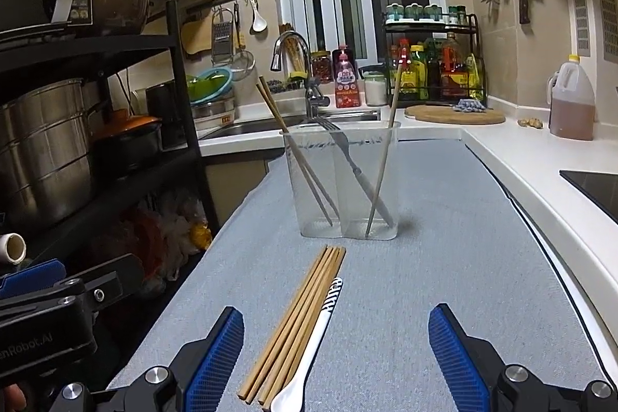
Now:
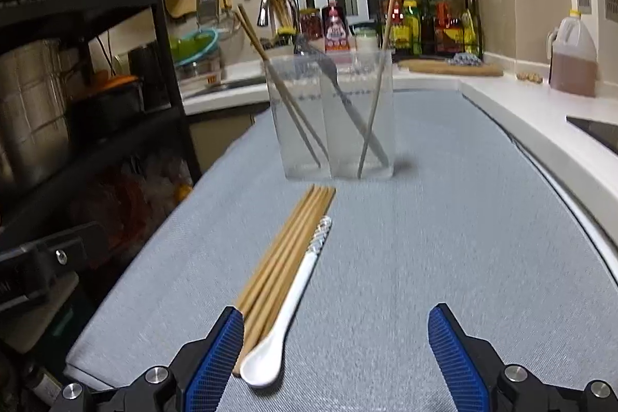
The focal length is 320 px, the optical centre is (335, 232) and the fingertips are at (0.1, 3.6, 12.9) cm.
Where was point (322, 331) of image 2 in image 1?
[334, 377]
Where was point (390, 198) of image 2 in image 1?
[393, 260]
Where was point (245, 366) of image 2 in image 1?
[274, 404]
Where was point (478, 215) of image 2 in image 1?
[469, 275]
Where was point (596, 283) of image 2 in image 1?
[569, 335]
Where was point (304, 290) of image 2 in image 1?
[320, 344]
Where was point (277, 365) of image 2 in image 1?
[299, 404]
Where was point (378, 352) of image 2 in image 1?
[379, 394]
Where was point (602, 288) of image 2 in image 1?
[573, 339]
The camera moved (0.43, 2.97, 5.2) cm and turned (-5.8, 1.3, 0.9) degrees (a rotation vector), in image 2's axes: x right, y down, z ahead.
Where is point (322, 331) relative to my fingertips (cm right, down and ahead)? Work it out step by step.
In image 1: (334, 377)
Lens distortion: small
Without the rotation = (334, 377) rotated by (5.8, -1.3, -0.9) degrees = (329, 340)
Shift in y = 340 − 331 = 9 px, too small to triangulate
Depth ≈ 20.6 cm
Right of the camera ≈ -0.8 cm
Down from the camera ≈ 6.7 cm
From the fingertips = (right, down, depth) − fingertips = (-0.8, 6.7, 20.6) − (0.1, 3.6, 12.9) = (-0.9, 3.1, 7.7) cm
Is that point where the fingertips would close? no
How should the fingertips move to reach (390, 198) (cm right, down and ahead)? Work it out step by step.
In image 1: (393, 260)
Lens distortion: small
Without the rotation = (393, 260) rotated by (5.8, -1.3, -0.9) degrees = (386, 227)
Shift in y = 227 − 198 = 29 px
Pixels from centre = 227 − 232 = -5 px
Depth = (focal length × move down − pixels from centre × move ahead) ÷ shift = (320 × 2.97 − (-5) × 5.2) ÷ 29 = (950.4 − (-26)) ÷ 29 = 976.4 ÷ 29 = 33.7 cm
Right of the camera = (x − centre x) × depth ÷ focal length = (390 − 335) × 33.7 ÷ 320 = 5.8 cm
Down from the camera = (y − centre y) × depth ÷ focal length = (198 − 232) × 33.7 ÷ 320 = -3.6 cm
From the fingertips = (right, down, depth) − fingertips = (5.8, -3.6, 33.7) − (0.1, 3.6, 12.9) = (5.7, -7.2, 20.8) cm
Is that point where the fingertips would close? no
